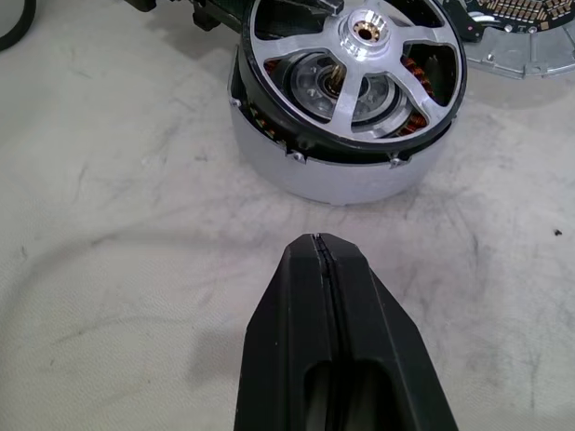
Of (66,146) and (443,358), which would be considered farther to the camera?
(66,146)

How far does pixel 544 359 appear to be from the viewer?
130 millimetres

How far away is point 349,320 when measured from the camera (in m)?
0.064

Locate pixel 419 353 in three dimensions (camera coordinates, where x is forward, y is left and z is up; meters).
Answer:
(0.061, -0.022, -0.023)

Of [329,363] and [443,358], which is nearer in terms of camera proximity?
[329,363]

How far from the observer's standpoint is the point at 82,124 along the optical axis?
0.570 feet

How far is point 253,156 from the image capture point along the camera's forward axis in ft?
0.487

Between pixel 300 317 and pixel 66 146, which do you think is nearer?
pixel 300 317

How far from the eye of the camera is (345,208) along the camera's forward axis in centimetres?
15.8

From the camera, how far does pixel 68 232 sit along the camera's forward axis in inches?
5.79

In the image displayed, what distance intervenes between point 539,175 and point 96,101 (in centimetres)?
21.4

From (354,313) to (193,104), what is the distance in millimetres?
148

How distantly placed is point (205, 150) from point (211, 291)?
6.7 cm

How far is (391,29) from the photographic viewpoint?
133 millimetres

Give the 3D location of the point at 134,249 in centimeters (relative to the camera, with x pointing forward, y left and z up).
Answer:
(14.4, 6.0, -1.4)

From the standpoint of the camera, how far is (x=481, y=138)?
0.573 feet

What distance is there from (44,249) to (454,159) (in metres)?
0.180
